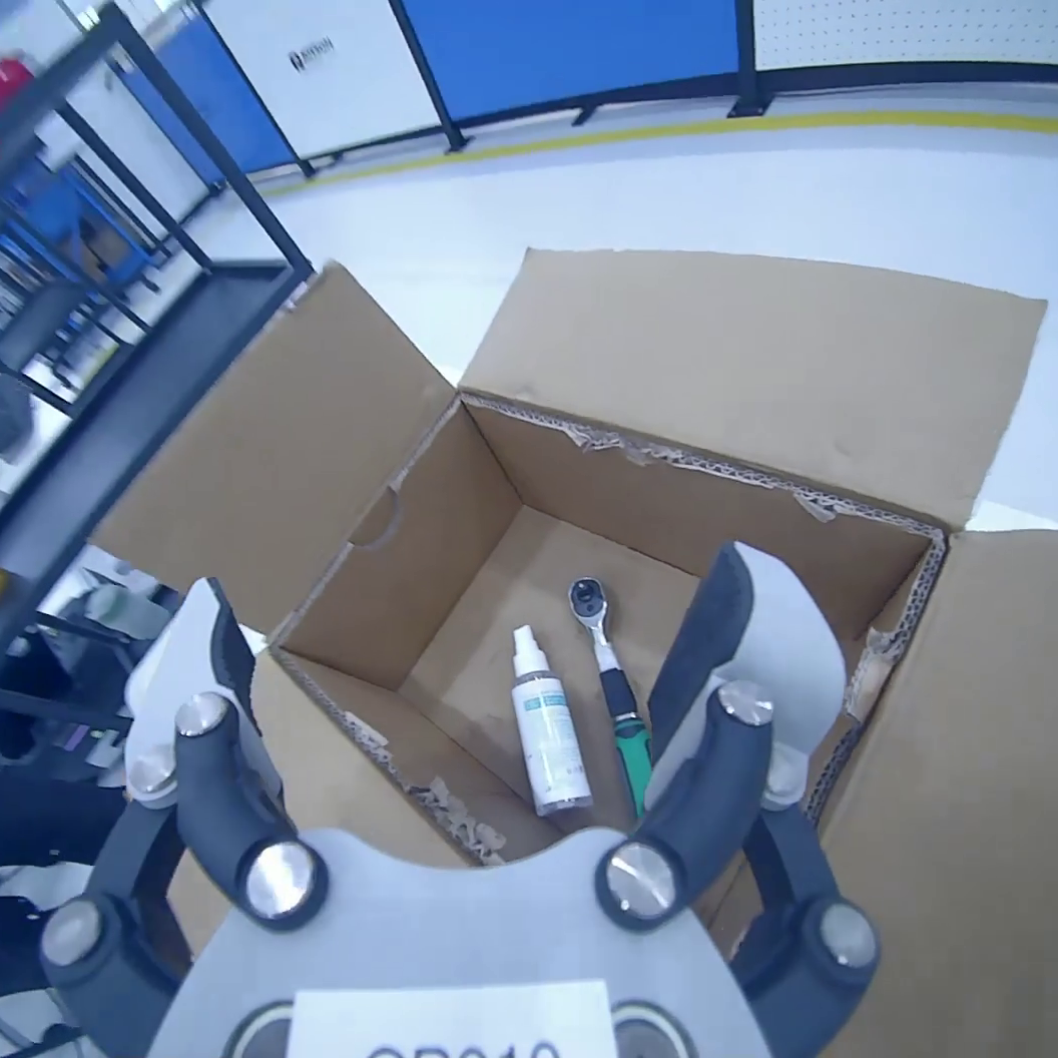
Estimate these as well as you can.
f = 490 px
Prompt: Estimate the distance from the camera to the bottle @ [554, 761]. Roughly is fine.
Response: approx. 330 millimetres

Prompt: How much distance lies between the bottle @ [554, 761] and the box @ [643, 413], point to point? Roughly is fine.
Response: approx. 234 millimetres

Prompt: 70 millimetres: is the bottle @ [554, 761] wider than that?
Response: no

